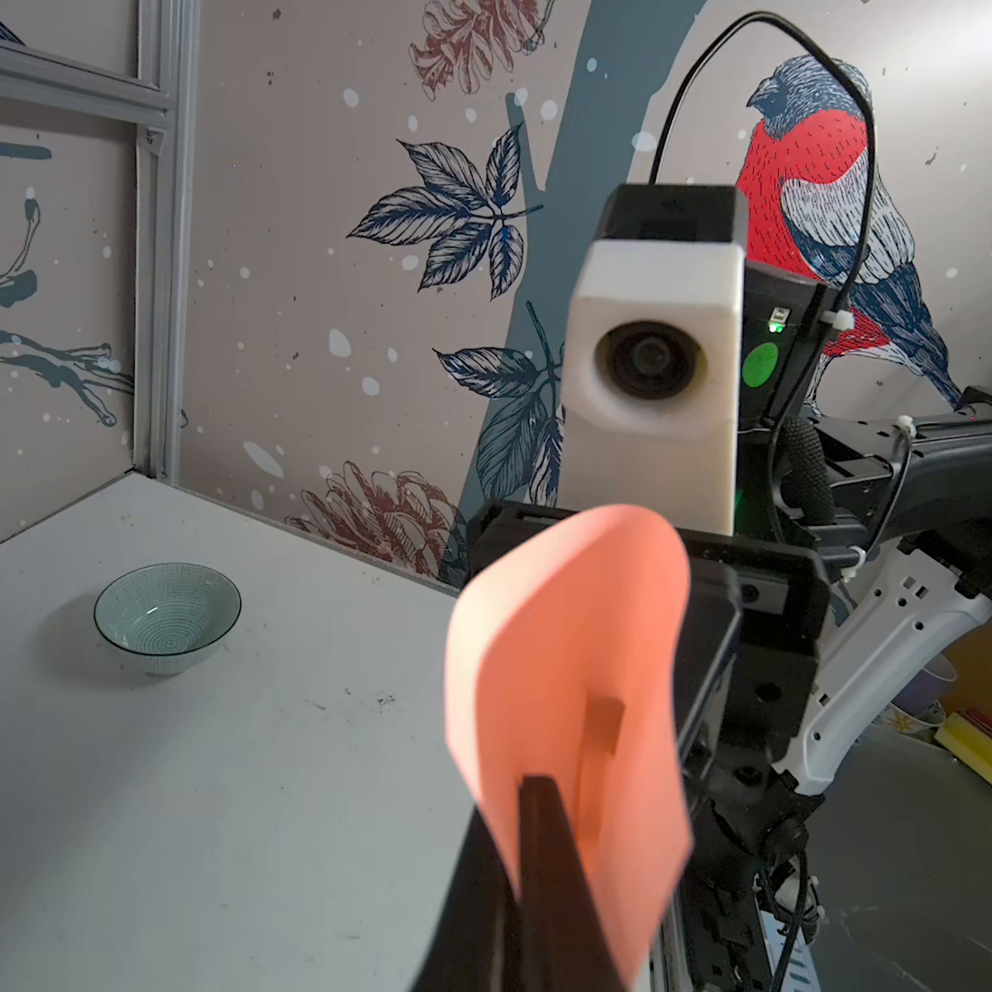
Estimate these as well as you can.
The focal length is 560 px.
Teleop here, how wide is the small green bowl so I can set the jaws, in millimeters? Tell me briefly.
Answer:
Looks like 99 mm.
